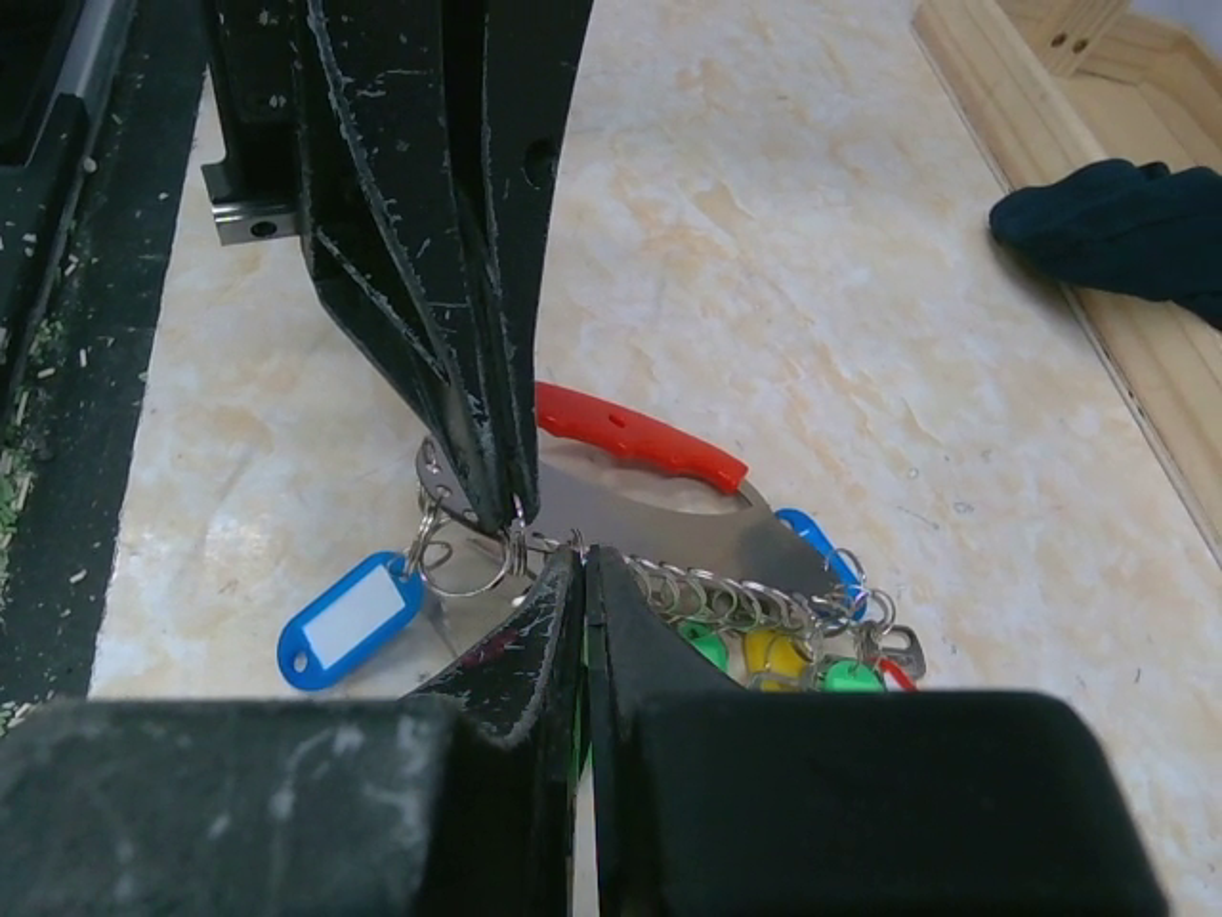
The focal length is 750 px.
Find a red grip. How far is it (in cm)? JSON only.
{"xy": [569, 415], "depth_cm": 26.7}
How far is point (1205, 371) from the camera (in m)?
0.352
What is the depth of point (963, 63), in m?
0.520
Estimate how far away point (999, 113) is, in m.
0.484
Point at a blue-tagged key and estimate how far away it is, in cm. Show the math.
Location: (354, 619)
Edges: (285, 675), (404, 577)
Apparent size = √((404 - 285)² + (675 - 577)²) = 154 px
Physical size ≈ 4.1 cm
Distance = focal length · physical size / apparent size = 750 · 4.1 / 154 = 20.0 cm
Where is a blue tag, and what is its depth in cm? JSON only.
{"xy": [804, 526], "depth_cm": 27.7}
